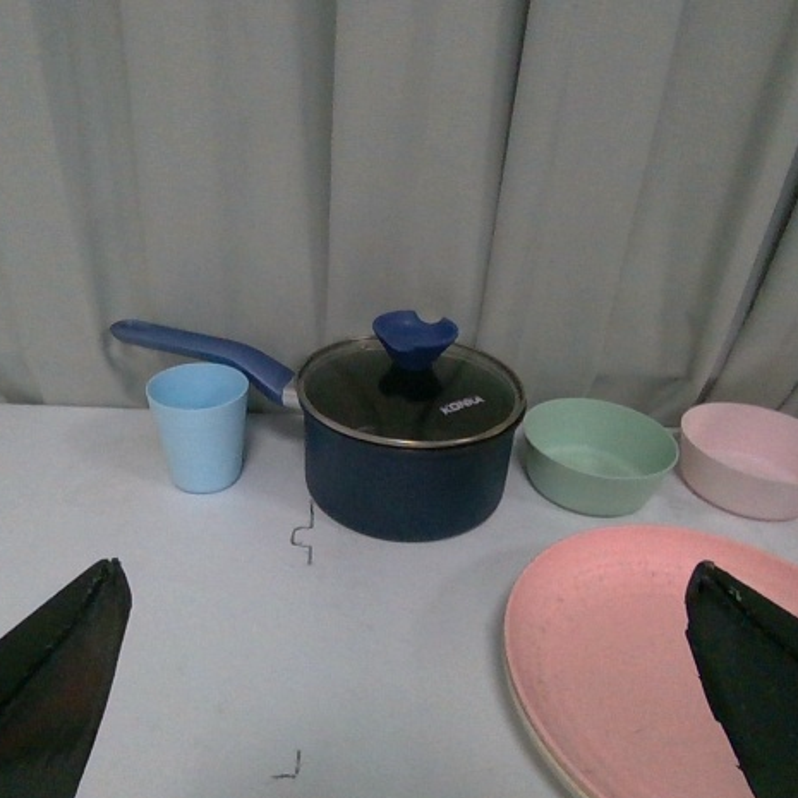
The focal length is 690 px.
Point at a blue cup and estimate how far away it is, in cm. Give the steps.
Location: (211, 445)
Opposite edges: (197, 362), (197, 493)
Size in pixels = 493 - 362 = 131 px
Actual size ~ 10.3 cm
Depth = focal length * actual size / size in pixels = 690 * 10.3 / 131 = 54.3 cm
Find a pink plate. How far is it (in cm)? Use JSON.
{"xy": [599, 661], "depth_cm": 39.8}
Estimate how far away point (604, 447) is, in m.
0.59
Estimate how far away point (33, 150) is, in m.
0.49
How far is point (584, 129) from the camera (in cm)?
47.8
